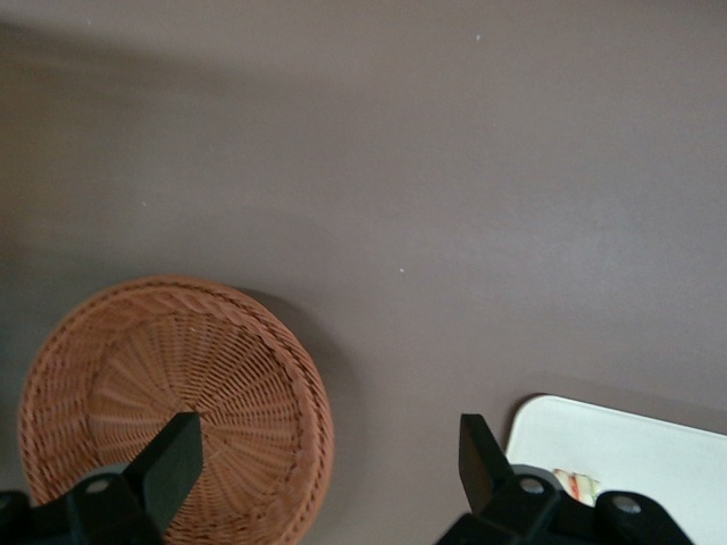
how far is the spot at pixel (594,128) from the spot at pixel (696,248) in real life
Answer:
Roughly 149 millimeters
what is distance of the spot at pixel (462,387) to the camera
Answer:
Roughly 433 millimeters
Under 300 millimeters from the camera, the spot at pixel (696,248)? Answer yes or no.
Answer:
No
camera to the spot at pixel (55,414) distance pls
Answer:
Roughly 418 millimeters
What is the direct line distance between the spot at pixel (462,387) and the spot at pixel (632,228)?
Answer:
Roughly 222 millimeters
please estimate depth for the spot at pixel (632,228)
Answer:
Roughly 416 millimeters
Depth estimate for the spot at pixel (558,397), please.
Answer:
Roughly 424 millimeters
